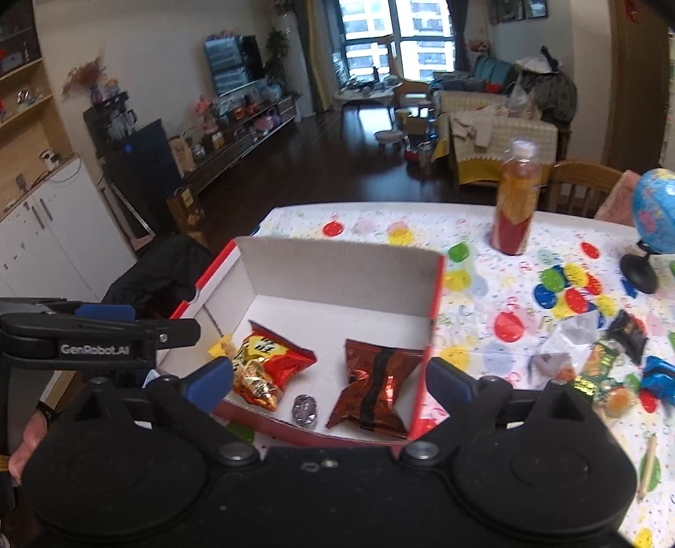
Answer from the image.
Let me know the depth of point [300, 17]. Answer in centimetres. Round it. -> 334 cm
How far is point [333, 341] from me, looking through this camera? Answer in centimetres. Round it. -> 41 cm
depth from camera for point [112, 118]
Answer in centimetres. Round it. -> 164 cm
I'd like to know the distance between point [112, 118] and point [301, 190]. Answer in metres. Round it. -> 1.64 m
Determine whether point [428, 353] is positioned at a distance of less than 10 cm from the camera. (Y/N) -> N
